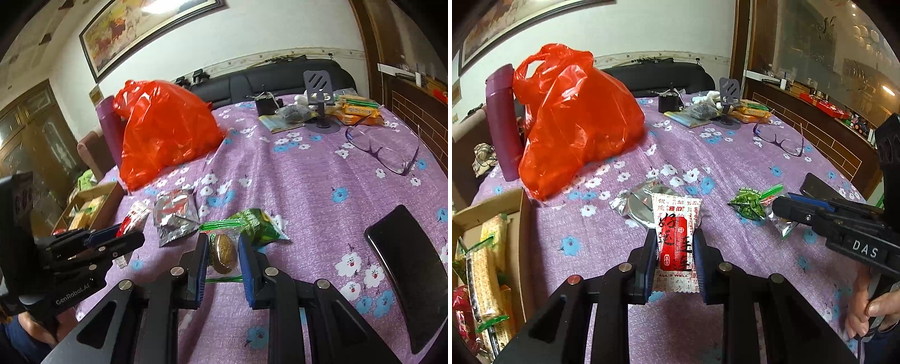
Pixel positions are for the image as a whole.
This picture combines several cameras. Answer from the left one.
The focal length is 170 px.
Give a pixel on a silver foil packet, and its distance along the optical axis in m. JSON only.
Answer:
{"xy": [175, 218], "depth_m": 0.205}

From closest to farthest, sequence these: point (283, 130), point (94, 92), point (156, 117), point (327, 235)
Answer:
point (327, 235)
point (156, 117)
point (283, 130)
point (94, 92)

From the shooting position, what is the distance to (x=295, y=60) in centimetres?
101.8

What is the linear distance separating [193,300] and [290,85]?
57.56 inches

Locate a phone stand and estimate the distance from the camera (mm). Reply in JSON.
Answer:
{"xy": [319, 92], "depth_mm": 264}

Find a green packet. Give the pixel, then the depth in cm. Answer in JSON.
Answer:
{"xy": [256, 224], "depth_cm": 15.5}

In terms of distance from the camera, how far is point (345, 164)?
20.3 centimetres

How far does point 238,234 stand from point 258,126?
320mm

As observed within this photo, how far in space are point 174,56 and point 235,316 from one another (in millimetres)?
1944

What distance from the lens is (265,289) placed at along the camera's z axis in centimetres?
7.0

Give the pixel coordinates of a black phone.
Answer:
[405, 269]

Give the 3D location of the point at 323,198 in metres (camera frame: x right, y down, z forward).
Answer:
(0.122, 0.006, 0.181)

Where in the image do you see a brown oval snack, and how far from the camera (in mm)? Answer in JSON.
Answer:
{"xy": [222, 253], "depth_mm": 114}

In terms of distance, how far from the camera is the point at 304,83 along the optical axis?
1.03 metres

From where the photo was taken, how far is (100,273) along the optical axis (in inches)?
3.81

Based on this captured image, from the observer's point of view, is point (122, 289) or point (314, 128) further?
point (314, 128)

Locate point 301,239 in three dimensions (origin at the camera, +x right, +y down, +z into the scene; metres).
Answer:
(0.082, 0.047, 0.156)

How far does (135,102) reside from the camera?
0.967 feet

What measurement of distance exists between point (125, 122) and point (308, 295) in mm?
521

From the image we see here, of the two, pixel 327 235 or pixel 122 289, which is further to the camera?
pixel 327 235

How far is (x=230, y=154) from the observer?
319mm

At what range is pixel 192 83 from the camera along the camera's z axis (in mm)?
1432
